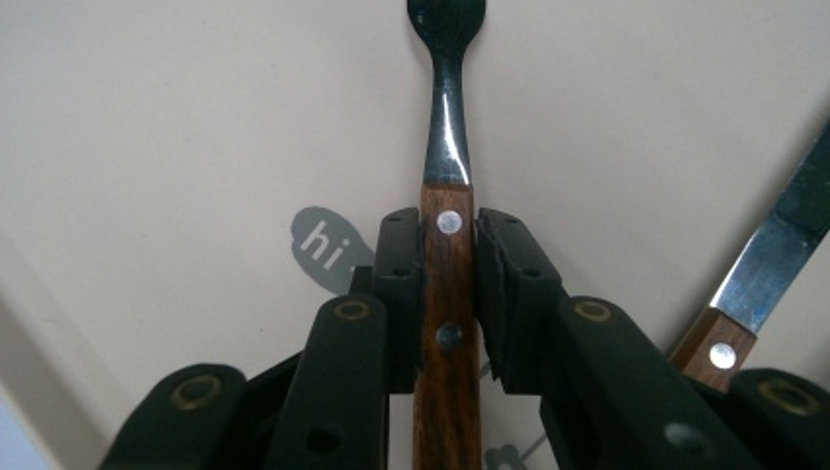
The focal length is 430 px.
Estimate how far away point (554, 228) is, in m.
0.12
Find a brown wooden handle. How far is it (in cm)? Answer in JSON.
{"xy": [447, 425], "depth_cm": 8.6}
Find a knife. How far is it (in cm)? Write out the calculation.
Location: (709, 353)
Opposite edges: (748, 243), (795, 274)
Apparent span = √((795 - 748)² + (274 - 243)²) = 56 px
Physical span ≈ 1.3 cm
Distance from the camera = focal length × physical span / apparent span = 430 × 1.3 / 56 = 10.0 cm
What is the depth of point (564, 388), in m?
0.07
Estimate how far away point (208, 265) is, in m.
0.12
